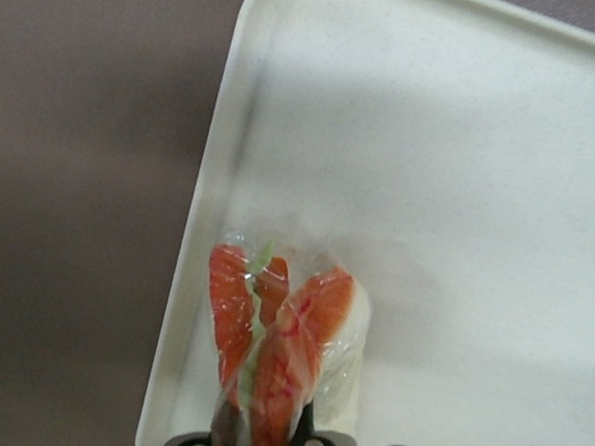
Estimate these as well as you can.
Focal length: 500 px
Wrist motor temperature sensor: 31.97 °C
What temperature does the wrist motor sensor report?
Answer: The wrist motor sensor reports 31.97 °C.
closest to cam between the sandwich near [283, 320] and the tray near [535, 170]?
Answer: The sandwich
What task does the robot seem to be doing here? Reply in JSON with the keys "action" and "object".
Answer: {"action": "picking up or placing", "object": "clear plastic-wrapped item with red and white parts"}
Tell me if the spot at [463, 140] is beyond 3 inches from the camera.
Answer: Yes
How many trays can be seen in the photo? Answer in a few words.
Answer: One tray
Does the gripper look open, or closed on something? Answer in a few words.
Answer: Closed on something
